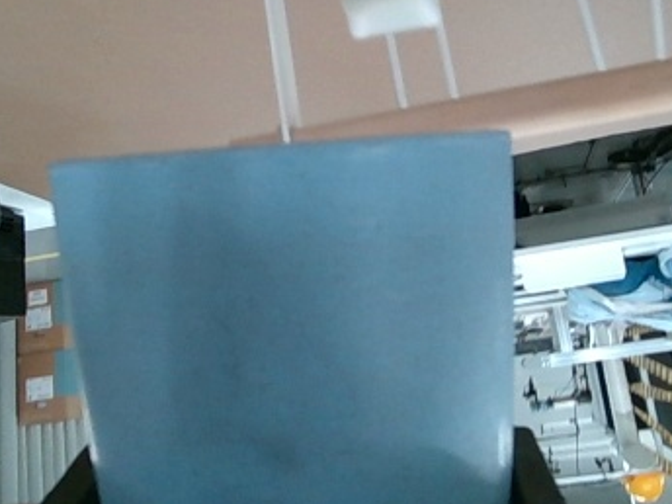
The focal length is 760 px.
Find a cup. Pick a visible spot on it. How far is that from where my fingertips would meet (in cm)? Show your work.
Where the fingertips would meet: at (316, 482), depth ≈ 16.4 cm
Cup: at (299, 381), depth ≈ 10.1 cm
Ahead = object depth - fingertip depth = 10.1 - 16.4 = -6.3 cm
Right of the fingertips ≈ 0.2 cm
Down from the fingertips ≈ -3.7 cm
Straight-line distance = sqrt(ahead^2 + right^2 + down^2) = sqrt((-6.3)^2 + 0.2^2 + (-3.7)^2) = 7.3 cm
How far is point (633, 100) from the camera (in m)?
0.194
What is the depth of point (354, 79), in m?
0.606
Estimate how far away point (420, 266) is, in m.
0.101
